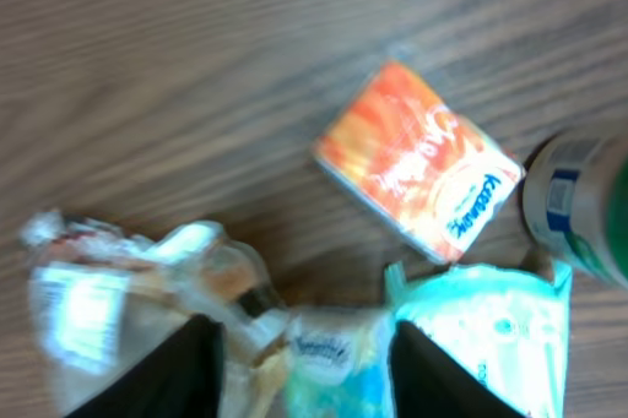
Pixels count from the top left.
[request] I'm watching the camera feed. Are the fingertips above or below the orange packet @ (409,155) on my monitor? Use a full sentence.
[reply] The fingertips appear below the orange packet @ (409,155) in the picture.
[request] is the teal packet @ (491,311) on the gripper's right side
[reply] Yes
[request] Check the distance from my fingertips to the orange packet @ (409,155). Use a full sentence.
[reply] Measured at the fingertips, my distance to the orange packet @ (409,155) is 92 millimeters.
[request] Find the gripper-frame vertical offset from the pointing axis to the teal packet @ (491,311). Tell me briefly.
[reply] You'd move 46 millimeters down.
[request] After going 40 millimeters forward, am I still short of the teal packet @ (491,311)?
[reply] Yes
